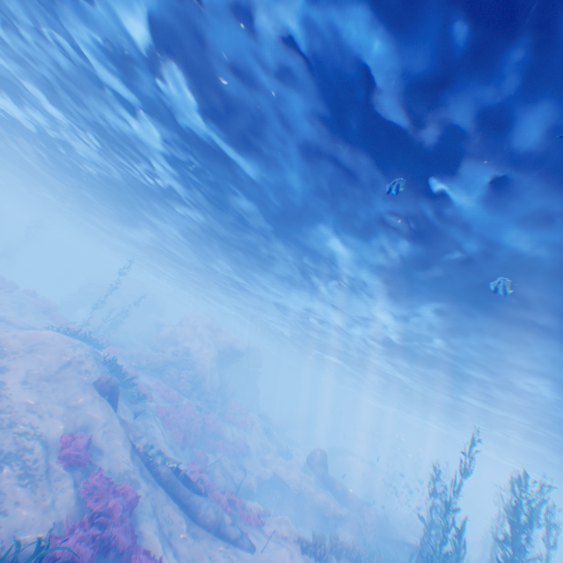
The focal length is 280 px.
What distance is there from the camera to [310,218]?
39.2ft

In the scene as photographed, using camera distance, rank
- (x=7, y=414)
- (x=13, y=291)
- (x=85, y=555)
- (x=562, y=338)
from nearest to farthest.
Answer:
1. (x=85, y=555)
2. (x=7, y=414)
3. (x=562, y=338)
4. (x=13, y=291)

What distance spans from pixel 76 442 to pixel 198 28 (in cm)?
1371

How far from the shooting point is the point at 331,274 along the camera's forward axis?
15656 mm

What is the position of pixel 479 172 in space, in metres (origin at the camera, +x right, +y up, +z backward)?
(4.79, 2.62, -6.80)

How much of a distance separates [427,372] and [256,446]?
17300 mm

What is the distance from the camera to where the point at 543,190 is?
6.45 meters

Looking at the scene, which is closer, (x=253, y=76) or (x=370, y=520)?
(x=253, y=76)

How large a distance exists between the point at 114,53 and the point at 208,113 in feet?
11.4

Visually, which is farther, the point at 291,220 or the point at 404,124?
the point at 291,220

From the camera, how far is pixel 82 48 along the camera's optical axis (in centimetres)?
977

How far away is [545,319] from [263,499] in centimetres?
2537

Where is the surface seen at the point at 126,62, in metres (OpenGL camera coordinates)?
(-5.15, 7.25, -9.34)

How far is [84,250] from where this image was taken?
257 ft

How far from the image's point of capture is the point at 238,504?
14805mm

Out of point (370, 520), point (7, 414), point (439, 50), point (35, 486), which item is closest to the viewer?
point (439, 50)

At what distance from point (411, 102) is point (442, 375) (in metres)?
20.8

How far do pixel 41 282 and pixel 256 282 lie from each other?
258 feet

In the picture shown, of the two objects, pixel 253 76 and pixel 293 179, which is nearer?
pixel 253 76

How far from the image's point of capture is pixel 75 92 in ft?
40.6

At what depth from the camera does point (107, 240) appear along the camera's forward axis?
43.8 m

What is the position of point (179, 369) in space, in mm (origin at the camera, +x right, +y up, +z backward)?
(-9386, -8097, -25781)

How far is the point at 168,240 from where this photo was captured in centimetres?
2619
